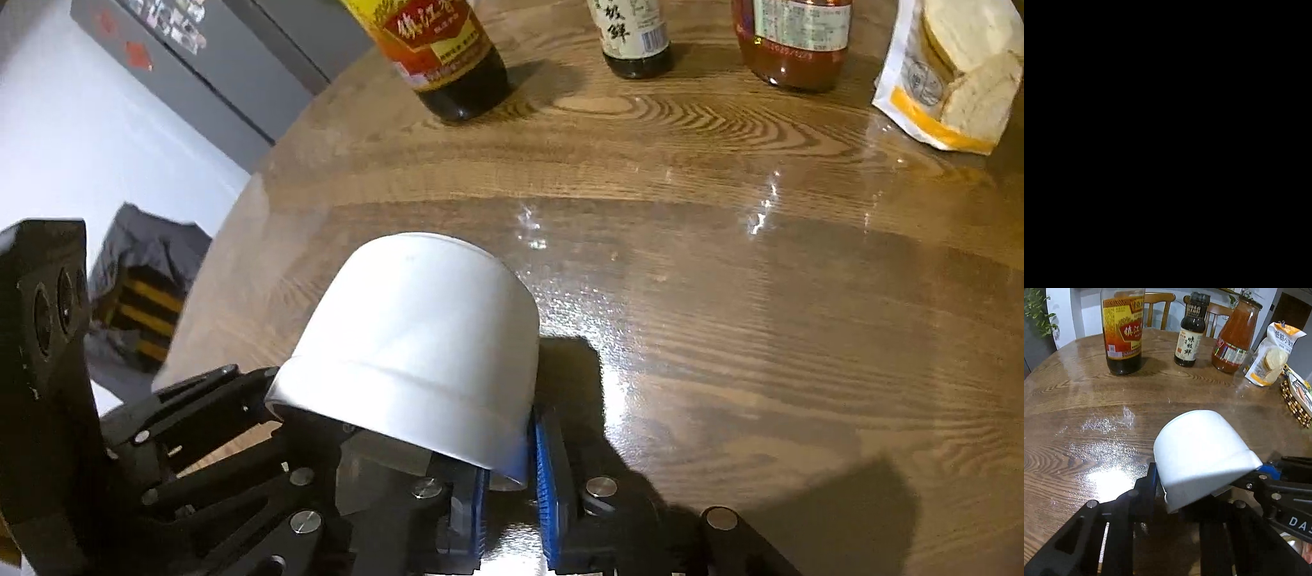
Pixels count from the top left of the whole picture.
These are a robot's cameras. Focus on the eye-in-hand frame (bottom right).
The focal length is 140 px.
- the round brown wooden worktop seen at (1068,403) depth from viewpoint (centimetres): 17.4
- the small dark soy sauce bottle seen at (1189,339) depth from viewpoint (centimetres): 19.6
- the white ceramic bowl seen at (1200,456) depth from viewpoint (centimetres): 7.5
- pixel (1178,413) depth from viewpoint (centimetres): 18.9
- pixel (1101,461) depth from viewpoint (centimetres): 14.1
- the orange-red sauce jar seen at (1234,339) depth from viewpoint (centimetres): 19.3
